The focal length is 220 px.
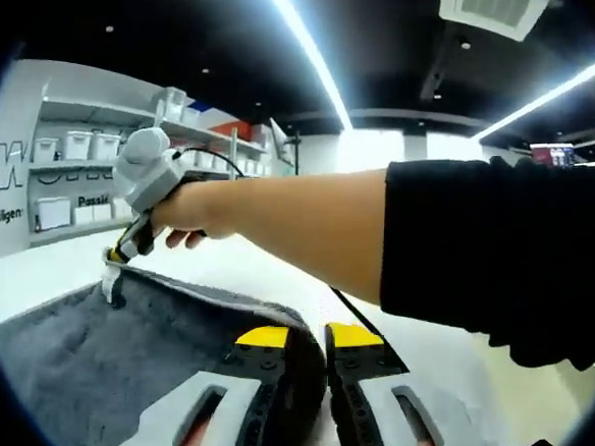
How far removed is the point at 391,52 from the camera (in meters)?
2.046

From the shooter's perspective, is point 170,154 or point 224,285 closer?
point 170,154

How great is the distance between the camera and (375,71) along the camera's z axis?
2.659 meters

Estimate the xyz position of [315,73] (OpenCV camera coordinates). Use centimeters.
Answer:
(25.5, -236.2, 282.6)

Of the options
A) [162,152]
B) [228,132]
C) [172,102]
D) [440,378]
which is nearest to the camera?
[440,378]

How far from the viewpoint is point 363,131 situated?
5117mm

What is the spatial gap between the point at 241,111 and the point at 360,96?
7.908ft

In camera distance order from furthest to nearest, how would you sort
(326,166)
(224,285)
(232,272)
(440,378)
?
(326,166) > (232,272) > (224,285) > (440,378)

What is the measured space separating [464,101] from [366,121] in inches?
101.18

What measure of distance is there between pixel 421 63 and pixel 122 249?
3.641m

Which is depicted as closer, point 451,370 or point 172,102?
point 451,370

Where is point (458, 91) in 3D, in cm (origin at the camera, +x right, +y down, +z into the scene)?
(284.1, -240.0, 249.7)

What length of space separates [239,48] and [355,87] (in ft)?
7.155

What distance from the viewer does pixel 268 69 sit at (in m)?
2.613

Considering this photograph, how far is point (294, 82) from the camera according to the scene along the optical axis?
308.9 centimetres

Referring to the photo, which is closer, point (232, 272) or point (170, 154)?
point (170, 154)

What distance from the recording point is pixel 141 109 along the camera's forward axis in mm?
2064

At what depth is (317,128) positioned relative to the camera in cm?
539.1

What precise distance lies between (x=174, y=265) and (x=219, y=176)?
3.693 m

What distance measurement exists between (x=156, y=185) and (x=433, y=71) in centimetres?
379.2

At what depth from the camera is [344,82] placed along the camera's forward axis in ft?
10.299

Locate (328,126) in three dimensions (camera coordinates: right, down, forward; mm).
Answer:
(793, -2527, 5244)

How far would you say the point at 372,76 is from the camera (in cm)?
282.1
